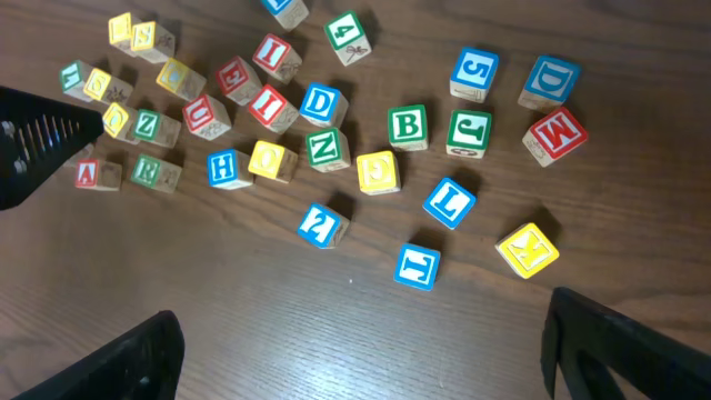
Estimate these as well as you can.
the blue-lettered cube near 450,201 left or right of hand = right
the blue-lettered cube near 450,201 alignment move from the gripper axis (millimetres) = right: 74 / down: 46
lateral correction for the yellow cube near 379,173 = right
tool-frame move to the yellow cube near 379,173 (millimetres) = right: 21 / down: 33 / forward: 204
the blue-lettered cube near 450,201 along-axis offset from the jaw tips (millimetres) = 180
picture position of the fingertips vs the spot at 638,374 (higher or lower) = higher
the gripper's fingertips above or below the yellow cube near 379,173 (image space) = below
